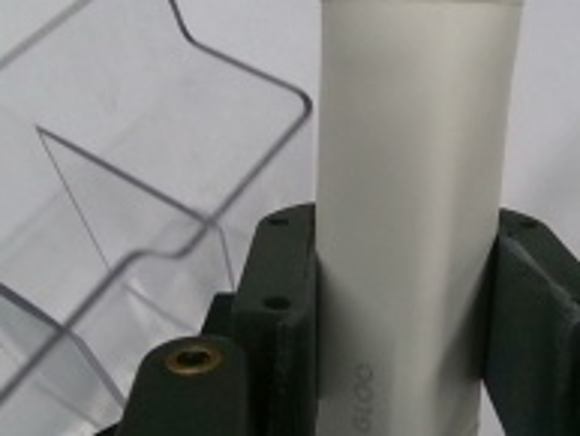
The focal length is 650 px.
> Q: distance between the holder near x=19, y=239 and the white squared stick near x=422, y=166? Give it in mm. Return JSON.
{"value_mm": 201}
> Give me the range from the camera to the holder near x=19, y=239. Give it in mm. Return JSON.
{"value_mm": 243}
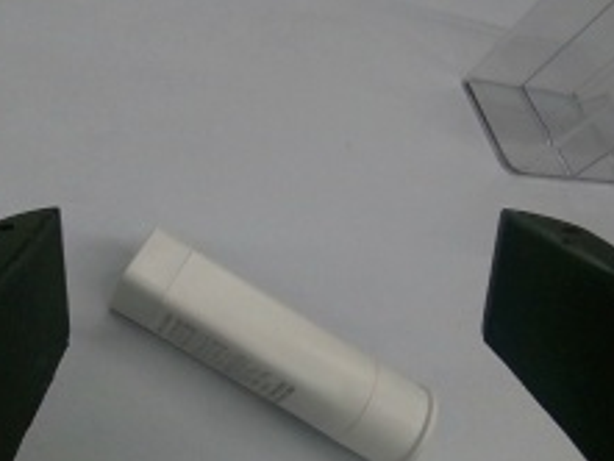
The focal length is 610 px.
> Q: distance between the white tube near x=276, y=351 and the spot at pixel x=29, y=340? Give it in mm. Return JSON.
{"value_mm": 81}
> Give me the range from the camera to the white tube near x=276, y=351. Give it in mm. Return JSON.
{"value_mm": 155}
